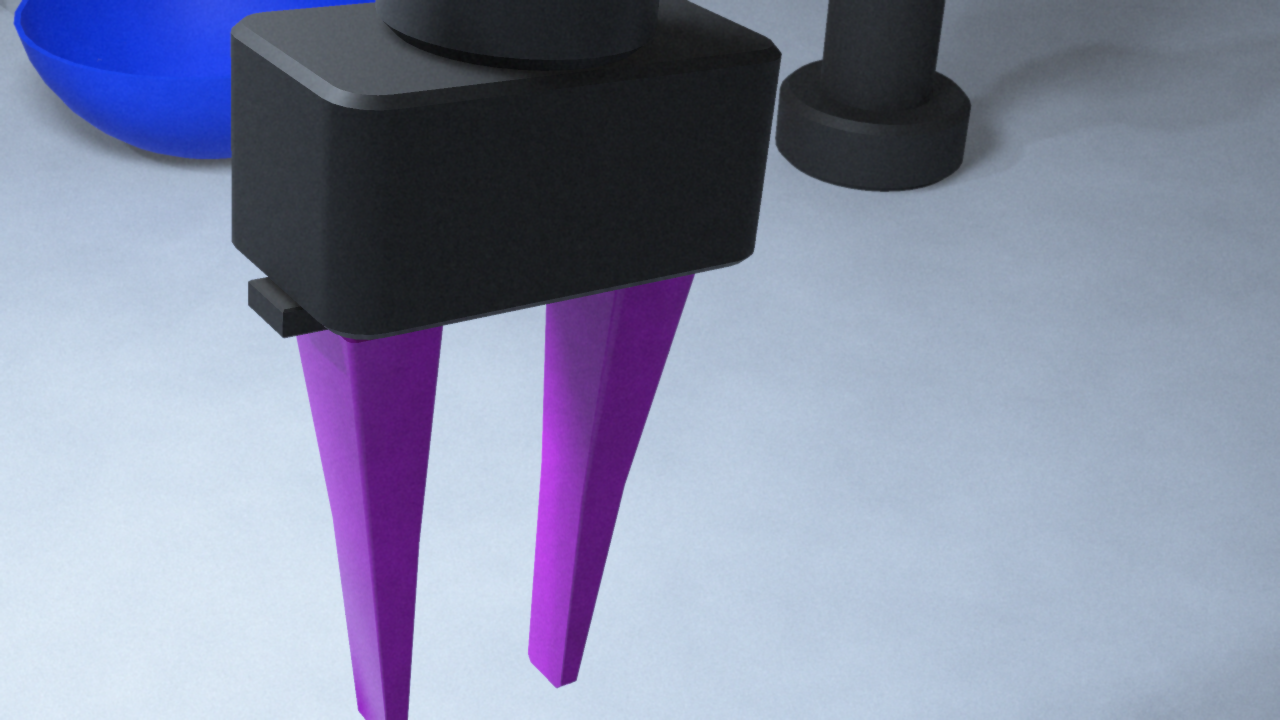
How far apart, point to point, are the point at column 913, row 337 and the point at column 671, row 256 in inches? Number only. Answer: 15.7
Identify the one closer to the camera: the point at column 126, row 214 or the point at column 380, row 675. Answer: point at column 380, row 675
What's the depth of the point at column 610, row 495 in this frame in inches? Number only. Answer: 15.5
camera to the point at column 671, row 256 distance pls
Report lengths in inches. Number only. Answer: 13.7
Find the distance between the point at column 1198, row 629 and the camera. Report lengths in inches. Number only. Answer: 22.7
